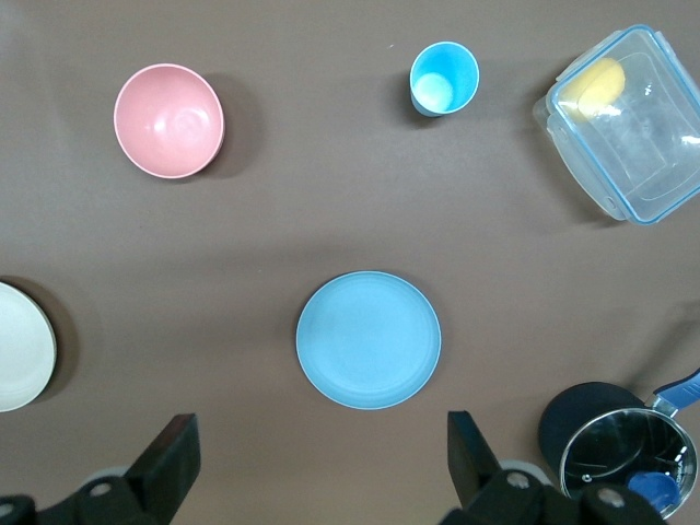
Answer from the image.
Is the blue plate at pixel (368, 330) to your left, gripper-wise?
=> no
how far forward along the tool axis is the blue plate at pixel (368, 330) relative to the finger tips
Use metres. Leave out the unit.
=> 0.433
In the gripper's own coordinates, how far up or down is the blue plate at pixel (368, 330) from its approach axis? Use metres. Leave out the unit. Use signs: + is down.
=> 0.086
